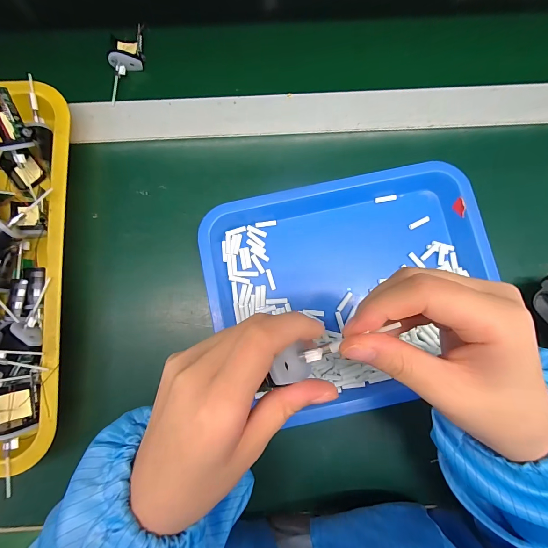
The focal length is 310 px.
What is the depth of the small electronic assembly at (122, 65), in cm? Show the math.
Opposite edges: (141, 23), (112, 104)
True size: about 9.9 cm
Size in pixels = sqrt((141 - 112)^2 + (104 - 23)^2) = 86 px
Distance = focal length * true size / size in pixels = 310 * 9.9 / 86 = 35.7 cm
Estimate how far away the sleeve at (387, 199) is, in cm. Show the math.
Opposite edges: (374, 201), (397, 197)
True size: about 2.6 cm
Size in pixels = sqrt((397 - 374)^2 + (201 - 197)^2) = 23 px
Distance = focal length * true size / size in pixels = 310 * 2.6 / 23 = 35.0 cm
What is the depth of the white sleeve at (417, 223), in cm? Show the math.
Opposite edges: (408, 228), (429, 217)
True size: about 2.6 cm
Size in pixels = sqrt((429 - 408)^2 + (228 - 217)^2) = 24 px
Distance = focal length * true size / size in pixels = 310 * 2.6 / 24 = 33.6 cm
